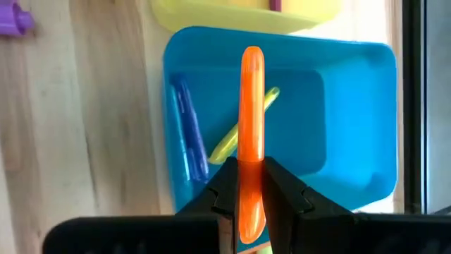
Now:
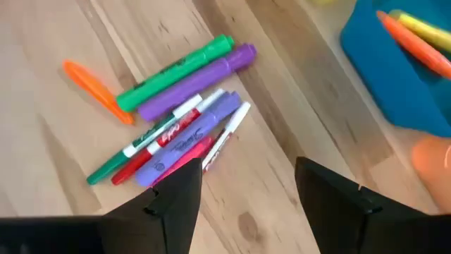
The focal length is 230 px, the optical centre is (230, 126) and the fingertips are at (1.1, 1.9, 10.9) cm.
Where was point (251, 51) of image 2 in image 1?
[24, 16]
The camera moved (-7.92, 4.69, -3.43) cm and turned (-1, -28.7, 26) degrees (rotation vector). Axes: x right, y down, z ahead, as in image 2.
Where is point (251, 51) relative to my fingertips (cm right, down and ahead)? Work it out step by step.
Match in image 1: (24, 16)
Lens distortion: small
With the camera's turn undone = (24, 16) rotated by (1, 28.7, -26) degrees = (154, 94)
Parallax in x = 154 - 251 = -97 px
Pixels from centre = 154 - 230 = -76 px
Depth = (focal length * move right - pixels from centre * move ahead) / parallax = (230 * (-7.92) - (-76) * (-3.43)) / (-97) = (-1821.6 - 260.68) / (-97) = -2082.28 / (-97) = 21.5 cm
Right of the camera = (x - centre x) * depth / focal length = (251 - 230) * 21.5 / 230 = 2.0 cm
Down from the camera = (y - centre y) * depth / focal length = (51 - 126) * 21.5 / 230 = -7.0 cm
Offset = (right, down, depth) - fingertips = (2.0, -7.0, 21.5) - (1.1, 1.9, 10.9) = (0.9, -8.9, 10.6) cm
Between the fingers? no
